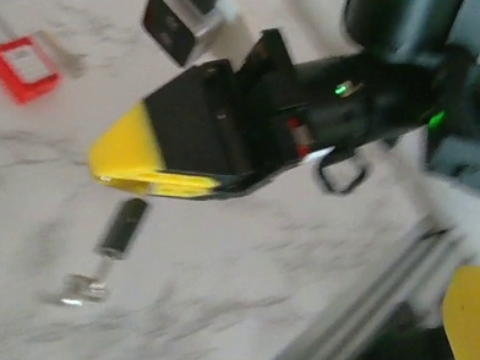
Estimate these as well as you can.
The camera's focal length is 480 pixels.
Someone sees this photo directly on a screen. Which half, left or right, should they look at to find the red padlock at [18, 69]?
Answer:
left
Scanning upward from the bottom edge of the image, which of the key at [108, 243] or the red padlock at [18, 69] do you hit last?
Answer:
the red padlock
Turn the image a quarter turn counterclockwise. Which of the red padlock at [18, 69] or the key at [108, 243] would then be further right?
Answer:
the key
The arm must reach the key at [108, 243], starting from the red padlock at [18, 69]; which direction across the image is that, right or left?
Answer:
right
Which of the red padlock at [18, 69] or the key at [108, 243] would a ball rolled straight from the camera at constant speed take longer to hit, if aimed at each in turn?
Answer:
the red padlock
